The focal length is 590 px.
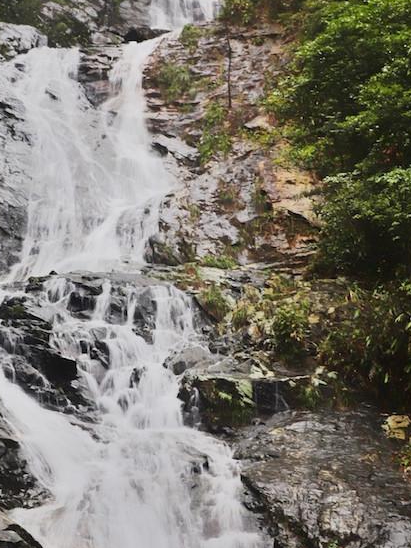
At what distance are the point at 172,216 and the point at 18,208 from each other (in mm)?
4216

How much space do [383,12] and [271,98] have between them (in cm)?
273

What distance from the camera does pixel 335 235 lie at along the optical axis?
1150 centimetres

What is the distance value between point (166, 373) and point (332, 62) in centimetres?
731

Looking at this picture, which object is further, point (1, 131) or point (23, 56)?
point (23, 56)

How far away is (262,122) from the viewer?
1860 centimetres

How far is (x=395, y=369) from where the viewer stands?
9.16 m

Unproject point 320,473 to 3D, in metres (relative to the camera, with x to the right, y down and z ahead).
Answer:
(1.53, 2.66, 7.64)

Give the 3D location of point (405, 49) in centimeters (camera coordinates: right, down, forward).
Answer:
(360, -398, 1155)

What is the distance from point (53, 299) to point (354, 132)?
6690 millimetres

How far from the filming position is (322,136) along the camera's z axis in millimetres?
13162

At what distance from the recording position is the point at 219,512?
7.41 m

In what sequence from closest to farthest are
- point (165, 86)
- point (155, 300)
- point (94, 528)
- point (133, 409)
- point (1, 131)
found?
point (94, 528)
point (133, 409)
point (155, 300)
point (1, 131)
point (165, 86)

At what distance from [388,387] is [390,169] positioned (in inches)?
157

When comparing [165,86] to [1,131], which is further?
[165,86]

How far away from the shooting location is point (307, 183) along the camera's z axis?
15.6m

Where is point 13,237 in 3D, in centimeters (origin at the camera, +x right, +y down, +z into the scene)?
(-500, -91, 1550)

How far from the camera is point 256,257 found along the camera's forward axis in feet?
47.9

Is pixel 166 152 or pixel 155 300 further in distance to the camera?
pixel 166 152

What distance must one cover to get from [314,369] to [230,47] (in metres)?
16.0

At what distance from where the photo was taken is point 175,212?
16450 mm

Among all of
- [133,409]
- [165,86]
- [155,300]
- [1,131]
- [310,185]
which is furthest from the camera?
[165,86]

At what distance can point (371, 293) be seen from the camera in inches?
411
